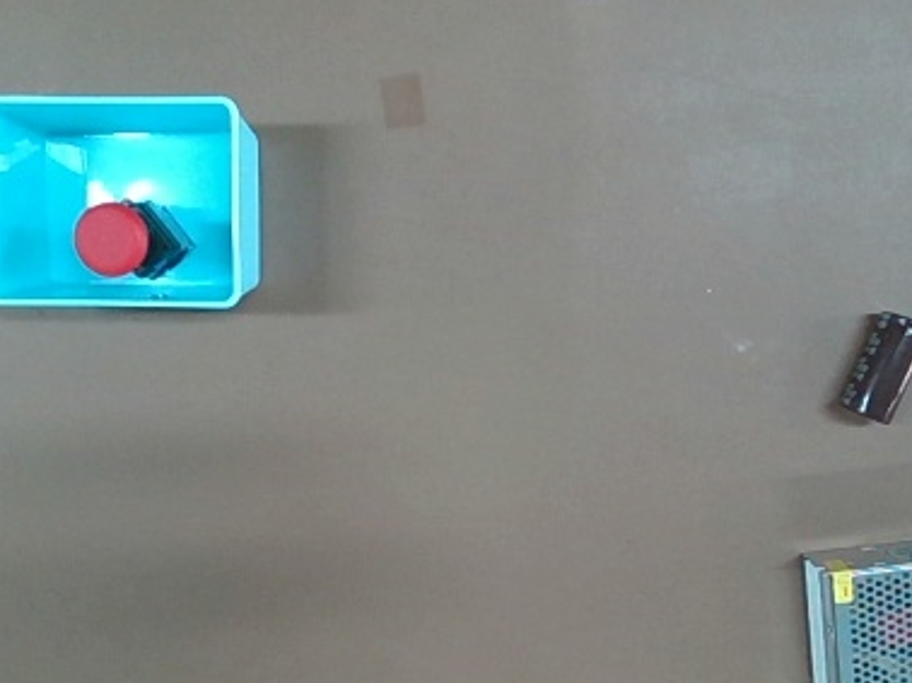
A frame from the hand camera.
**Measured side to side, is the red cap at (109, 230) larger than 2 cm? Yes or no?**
yes

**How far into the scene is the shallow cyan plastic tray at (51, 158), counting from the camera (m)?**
approx. 0.545 m

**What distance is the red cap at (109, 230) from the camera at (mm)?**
approx. 476 mm

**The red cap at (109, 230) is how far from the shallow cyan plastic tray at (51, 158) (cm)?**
approx. 10.6 cm

